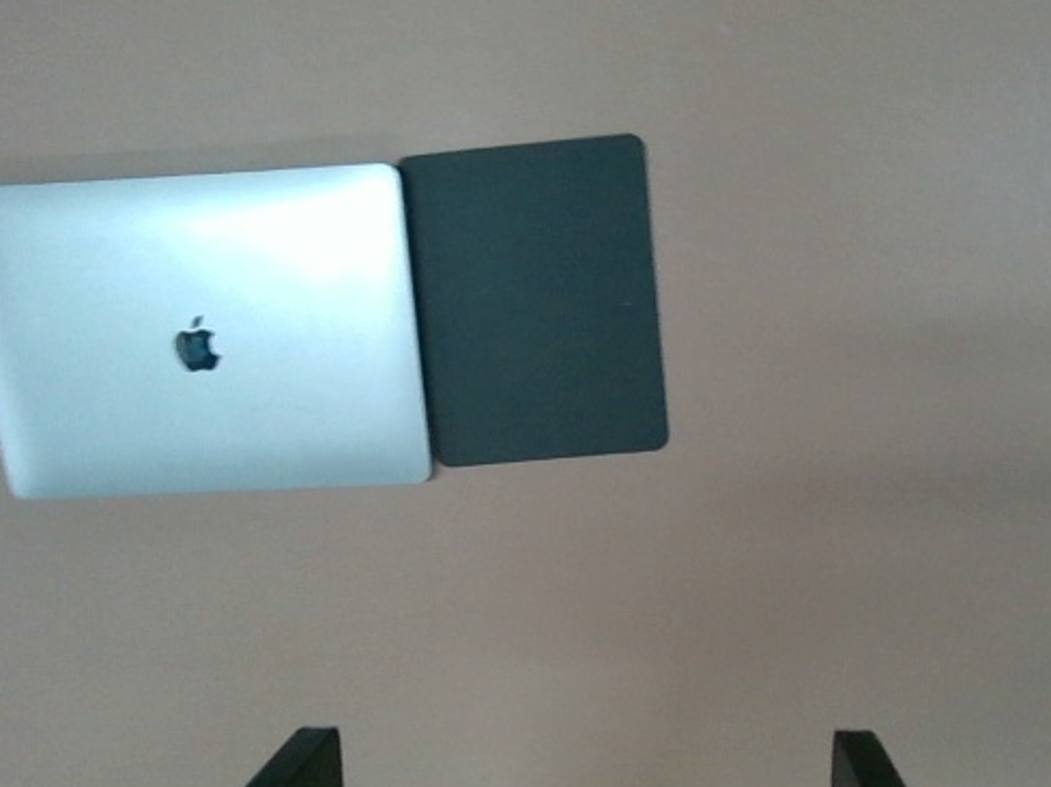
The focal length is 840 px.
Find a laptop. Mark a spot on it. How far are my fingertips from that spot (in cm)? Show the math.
Where the fingertips would meet: pixel (586, 773), depth ≈ 16.4 cm
Laptop: pixel (205, 332), depth ≈ 55.5 cm
Ahead = object depth − fingertip depth = 55.5 − 16.4 = 39.1 cm
Right of the fingertips ≈ -28.0 cm
Down from the fingertips ≈ -14.7 cm
Straight-line distance = √(ahead² + right² + down²) = √(39.1² + (-28.0)² + (-14.7)²) = 50.3 cm
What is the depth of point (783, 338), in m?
0.560
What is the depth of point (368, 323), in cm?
55.0
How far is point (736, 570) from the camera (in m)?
0.600
